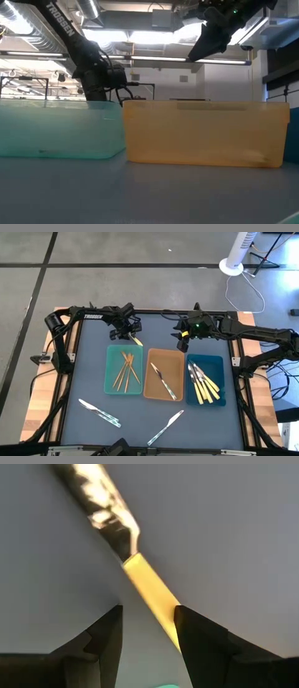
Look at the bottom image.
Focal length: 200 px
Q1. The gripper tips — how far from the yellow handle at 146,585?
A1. 2.1 centimetres

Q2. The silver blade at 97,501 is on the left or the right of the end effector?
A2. Left

